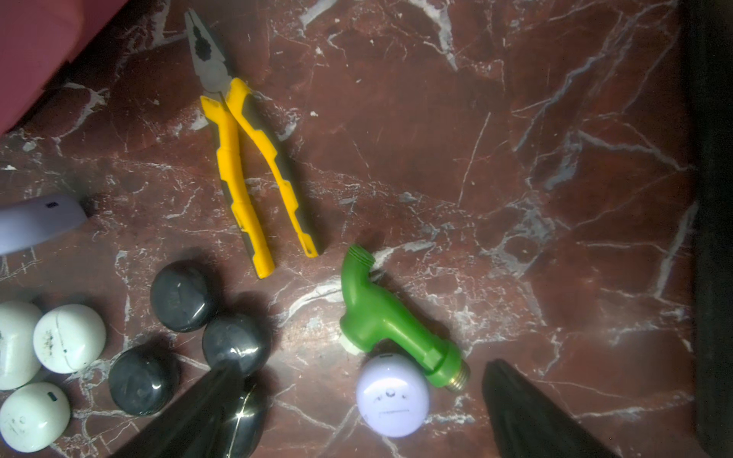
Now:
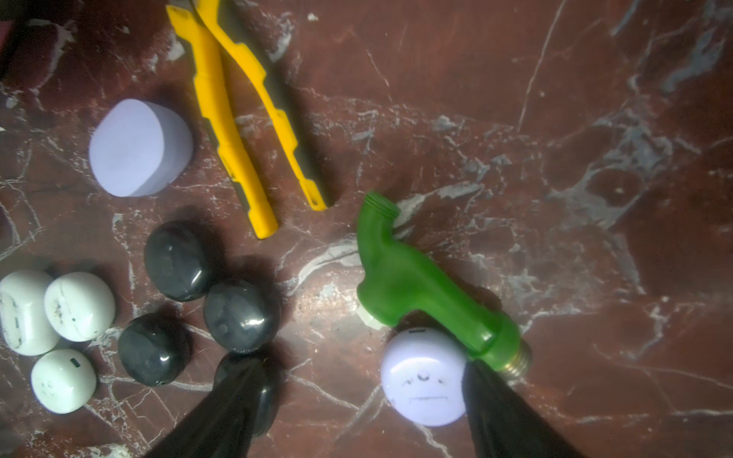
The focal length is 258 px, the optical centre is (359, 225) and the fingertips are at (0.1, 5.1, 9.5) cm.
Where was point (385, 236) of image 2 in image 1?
[363, 279]
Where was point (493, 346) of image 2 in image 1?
[442, 366]
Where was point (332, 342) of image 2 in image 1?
[314, 368]
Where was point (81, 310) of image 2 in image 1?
[74, 341]
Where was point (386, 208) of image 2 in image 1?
[365, 258]
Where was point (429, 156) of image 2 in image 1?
[397, 220]
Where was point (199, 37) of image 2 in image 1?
[225, 121]
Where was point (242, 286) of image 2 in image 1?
[239, 318]
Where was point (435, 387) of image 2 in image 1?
[399, 402]
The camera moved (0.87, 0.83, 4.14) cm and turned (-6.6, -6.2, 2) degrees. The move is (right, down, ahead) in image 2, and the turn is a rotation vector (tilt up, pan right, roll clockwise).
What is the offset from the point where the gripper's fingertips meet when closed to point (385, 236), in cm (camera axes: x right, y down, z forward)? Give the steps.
Same point in image 1: (363, 279)
Lens distortion: small, but non-square pixels can throw off triangulation
Depth ~ 12.9 cm
Right of the camera = (x - centre x) * depth / focal length = (385 - 359) * 12.9 / 258 = 1.3 cm
Down from the camera = (y - centre y) * depth / focal length = (236 - 225) * 12.9 / 258 = 0.6 cm
Offset = (right, down, depth) - fingertips = (1.3, 0.6, 12.9) - (0.1, 5.1, 9.5) = (1.2, -4.5, 3.4) cm
Would the fingertips close on that exact spot? no
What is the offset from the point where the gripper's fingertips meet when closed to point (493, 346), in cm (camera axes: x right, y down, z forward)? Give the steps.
Same point in image 1: (442, 366)
Lens distortion: small
Without the rotation = (442, 366) rotated by (6.6, 6.2, -2) degrees = (473, 331)
Parallax in x = 473 - 493 = -20 px
Pixels from centre = 473 - 359 = 114 px
Depth = (focal length * move right - pixels from centre * move ahead) / parallax = (258 * 0.87 - 114 * 4.14) / (-20) = (224.46 - 471.96) / (-20) = -247.5 / (-20) = 12.4 cm
Right of the camera ~ 6.4 cm
Down from the camera ~ 5.5 cm
Offset = (right, down, depth) - fingertips = (6.4, 5.5, 12.4) - (0.1, 5.1, 9.5) = (6.3, 0.4, 2.9) cm
Would the fingertips close on that exact spot? no
